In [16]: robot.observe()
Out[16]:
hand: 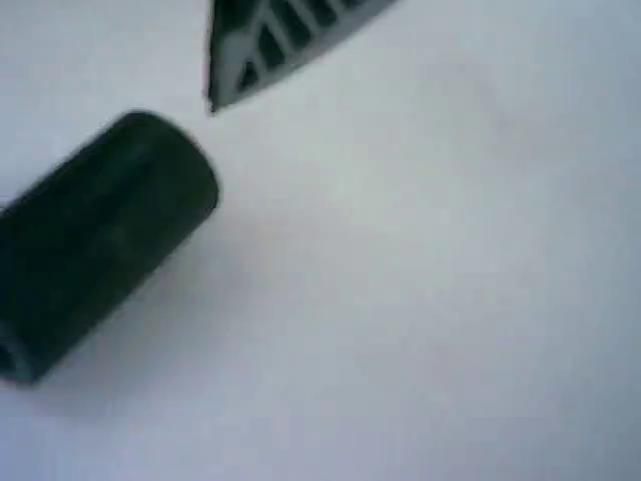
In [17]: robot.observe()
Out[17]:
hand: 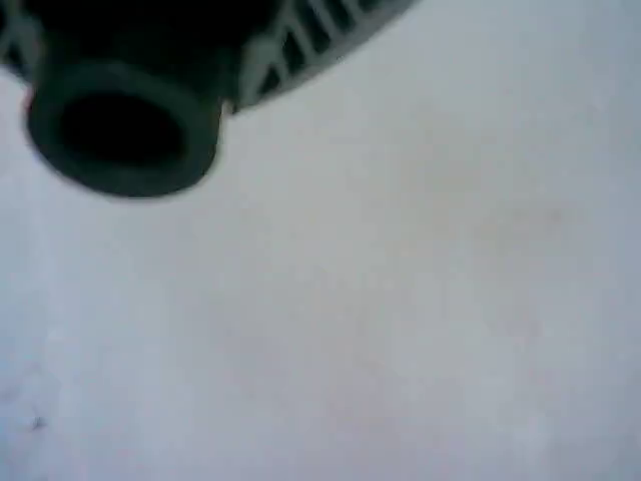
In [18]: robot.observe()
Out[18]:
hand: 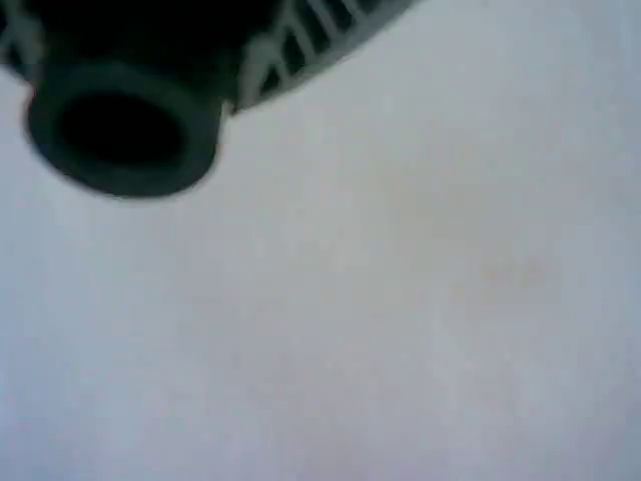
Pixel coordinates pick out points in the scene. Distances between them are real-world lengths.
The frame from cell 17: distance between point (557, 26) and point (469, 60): 3.4 cm
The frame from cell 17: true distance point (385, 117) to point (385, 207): 3.9 cm
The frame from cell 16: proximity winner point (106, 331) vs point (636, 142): point (636, 142)
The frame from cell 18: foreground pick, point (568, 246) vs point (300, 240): point (568, 246)
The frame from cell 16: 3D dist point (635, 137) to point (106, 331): 22.3 cm
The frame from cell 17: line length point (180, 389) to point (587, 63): 23.6 cm
